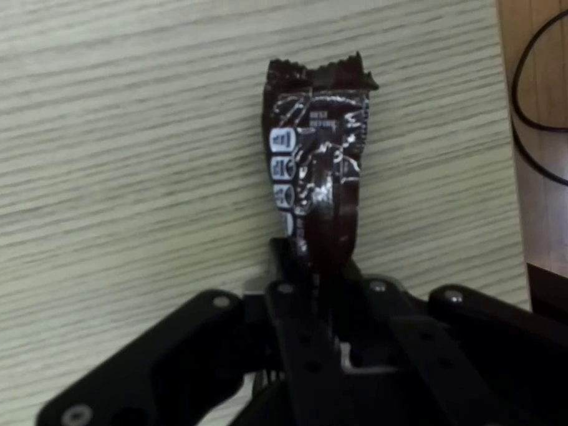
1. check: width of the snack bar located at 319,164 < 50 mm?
Yes
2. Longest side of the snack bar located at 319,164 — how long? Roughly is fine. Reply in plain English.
around 62 mm
